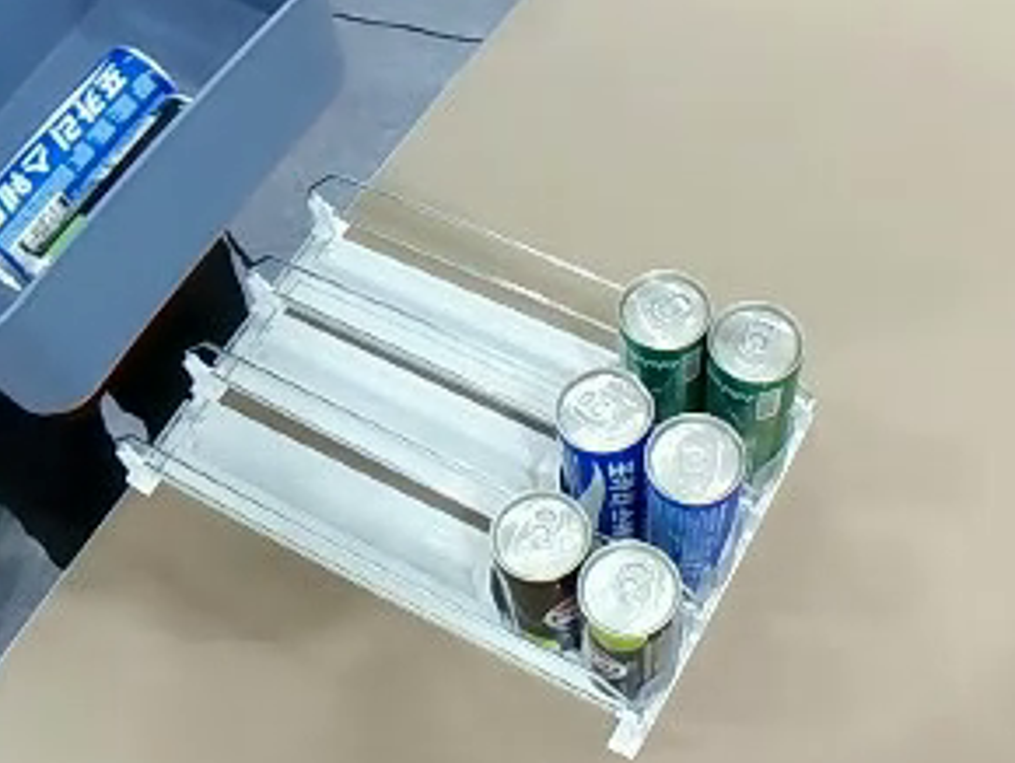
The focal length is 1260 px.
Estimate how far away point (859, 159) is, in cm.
88.2
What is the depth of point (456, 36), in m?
2.248
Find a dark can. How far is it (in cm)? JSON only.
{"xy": [540, 537], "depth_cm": 63.7}
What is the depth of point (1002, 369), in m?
0.787
